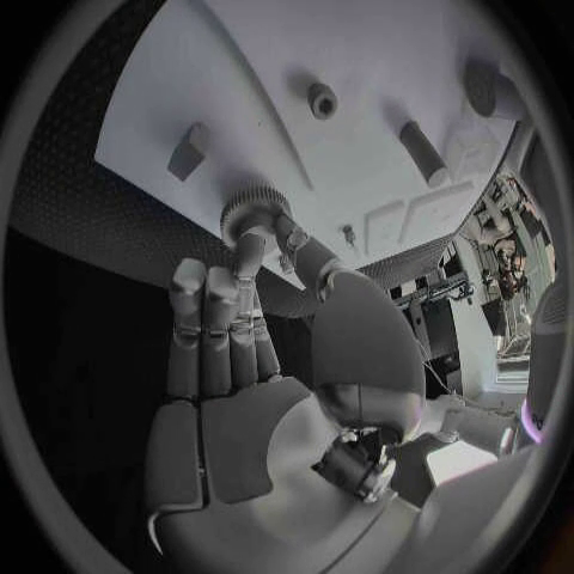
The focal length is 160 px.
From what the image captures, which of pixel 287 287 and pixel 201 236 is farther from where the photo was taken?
pixel 287 287

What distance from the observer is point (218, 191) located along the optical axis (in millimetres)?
120

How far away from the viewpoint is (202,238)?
170mm

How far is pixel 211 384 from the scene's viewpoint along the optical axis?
0.261ft

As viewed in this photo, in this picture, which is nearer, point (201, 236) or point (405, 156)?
point (405, 156)

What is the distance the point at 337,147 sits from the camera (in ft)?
0.291

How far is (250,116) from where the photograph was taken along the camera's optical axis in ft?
0.246

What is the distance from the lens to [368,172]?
0.351 feet

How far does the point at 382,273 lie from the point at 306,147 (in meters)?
0.394

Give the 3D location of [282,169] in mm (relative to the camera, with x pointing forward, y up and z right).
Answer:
(113, 73, 0)

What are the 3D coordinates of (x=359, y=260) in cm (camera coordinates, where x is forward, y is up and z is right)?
(28.7, 4.1, 14.7)

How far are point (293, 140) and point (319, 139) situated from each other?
1.7 centimetres

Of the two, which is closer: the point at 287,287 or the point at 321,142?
the point at 321,142

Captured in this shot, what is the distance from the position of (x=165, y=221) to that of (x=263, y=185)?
10.4 cm

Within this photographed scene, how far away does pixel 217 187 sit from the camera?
115 mm

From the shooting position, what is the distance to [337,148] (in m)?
0.089

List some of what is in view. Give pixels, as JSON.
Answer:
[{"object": "small grey toothed gear", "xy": [248, 215]}]

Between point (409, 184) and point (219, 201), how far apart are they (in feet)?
0.630
